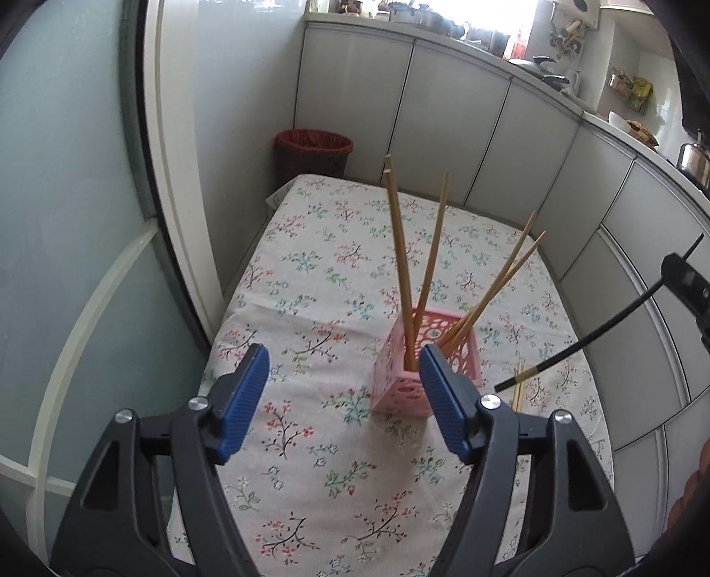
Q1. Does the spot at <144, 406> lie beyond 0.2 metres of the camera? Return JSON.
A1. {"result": true}

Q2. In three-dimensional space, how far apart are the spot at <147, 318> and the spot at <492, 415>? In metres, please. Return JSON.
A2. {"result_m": 0.310}

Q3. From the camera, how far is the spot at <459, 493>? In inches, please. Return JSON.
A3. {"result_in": 7.8}

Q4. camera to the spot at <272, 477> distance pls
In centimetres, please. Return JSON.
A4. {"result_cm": 19.6}

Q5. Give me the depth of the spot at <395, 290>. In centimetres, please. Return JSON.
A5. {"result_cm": 38.3}

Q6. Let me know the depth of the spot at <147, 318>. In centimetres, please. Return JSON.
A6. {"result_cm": 23.9}

